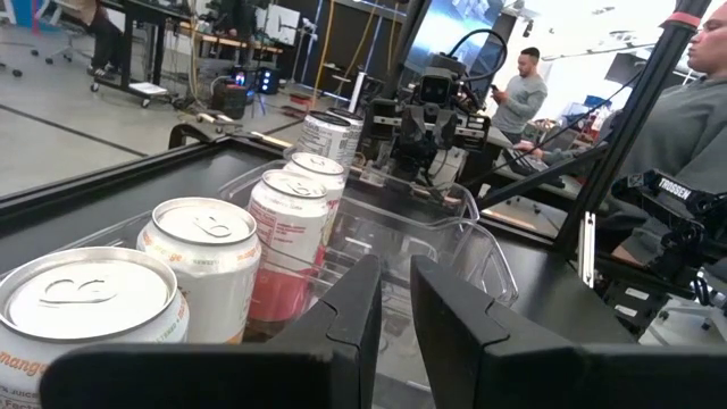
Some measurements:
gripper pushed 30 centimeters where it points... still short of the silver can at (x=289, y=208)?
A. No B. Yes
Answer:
A
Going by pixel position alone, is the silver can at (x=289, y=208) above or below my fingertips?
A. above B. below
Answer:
A
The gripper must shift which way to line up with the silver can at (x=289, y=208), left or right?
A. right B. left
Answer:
B
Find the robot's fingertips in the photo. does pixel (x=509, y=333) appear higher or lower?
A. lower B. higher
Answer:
A
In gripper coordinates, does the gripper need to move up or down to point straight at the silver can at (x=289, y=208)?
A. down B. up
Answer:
A
